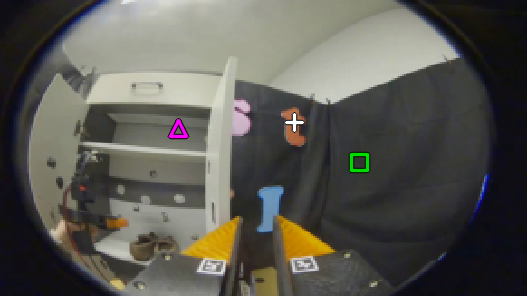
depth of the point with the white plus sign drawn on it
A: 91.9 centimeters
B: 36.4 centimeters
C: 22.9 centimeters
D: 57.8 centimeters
A
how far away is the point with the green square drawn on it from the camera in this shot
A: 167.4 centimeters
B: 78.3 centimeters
B
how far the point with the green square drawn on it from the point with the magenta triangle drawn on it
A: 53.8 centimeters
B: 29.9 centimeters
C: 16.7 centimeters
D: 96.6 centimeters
D
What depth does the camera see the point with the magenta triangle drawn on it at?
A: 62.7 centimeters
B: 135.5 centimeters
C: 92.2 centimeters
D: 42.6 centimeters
A
